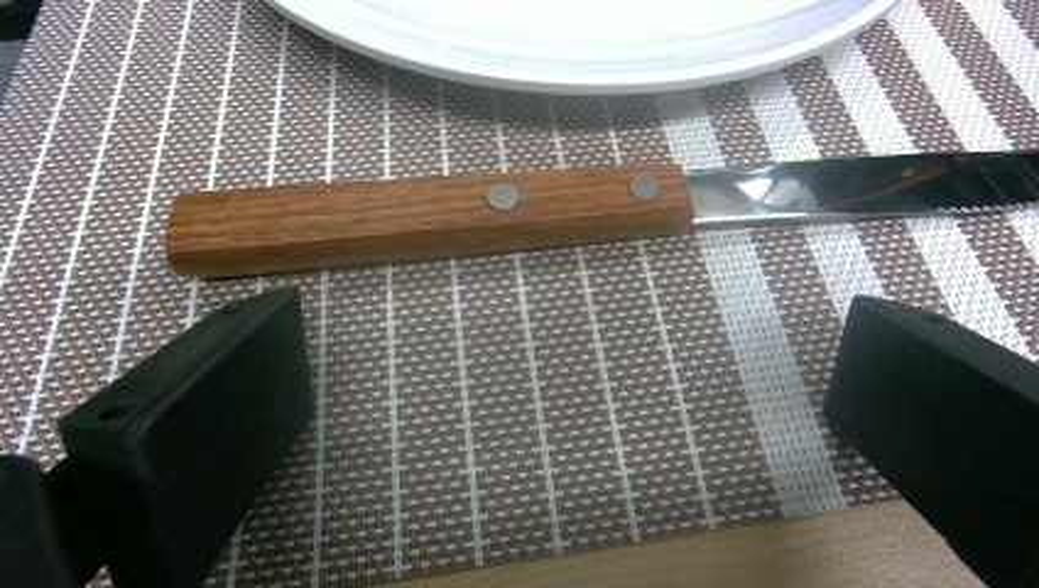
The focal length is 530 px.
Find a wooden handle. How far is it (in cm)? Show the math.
Position in the image: (251, 231)
Opposite edges: (168, 237), (689, 204)
Size in the image = √((689 − 168)² + (237 − 204)²) = 522 px
Real size ≈ 9.6 cm
Distance from the camera = focal length × real size / size in the image = 530 × 9.6 / 522 = 9.7 cm
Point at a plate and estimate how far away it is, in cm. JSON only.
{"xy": [532, 45], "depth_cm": 12.0}
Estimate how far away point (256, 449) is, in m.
0.07
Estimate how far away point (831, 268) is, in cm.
10.6
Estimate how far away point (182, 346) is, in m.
0.07
